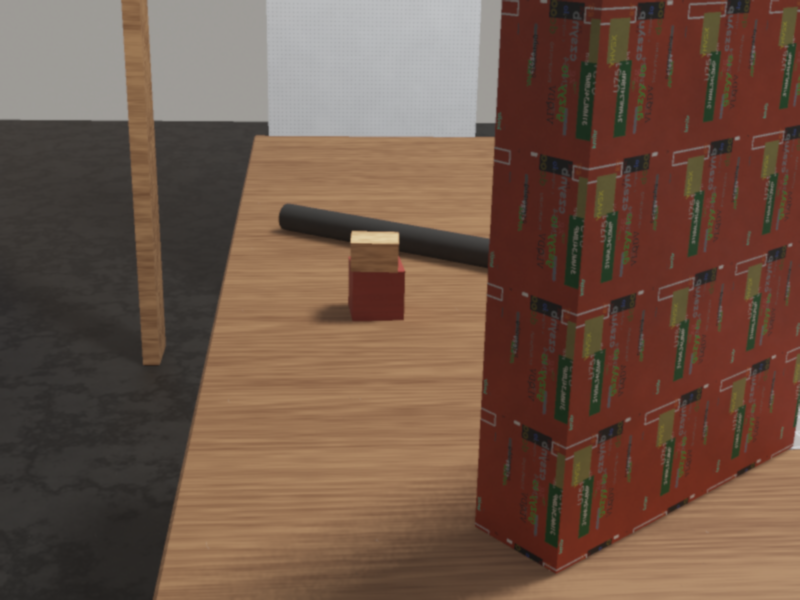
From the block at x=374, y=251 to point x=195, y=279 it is 2.20 m.
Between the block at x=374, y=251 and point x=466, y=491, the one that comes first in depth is point x=466, y=491.
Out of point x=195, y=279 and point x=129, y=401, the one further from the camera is point x=195, y=279.
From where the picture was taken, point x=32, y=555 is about 1.65 m away.
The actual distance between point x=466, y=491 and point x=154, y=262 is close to 1.81 m.
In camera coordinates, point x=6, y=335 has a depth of 2.50 m.
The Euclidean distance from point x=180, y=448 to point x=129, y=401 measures 0.24 m.
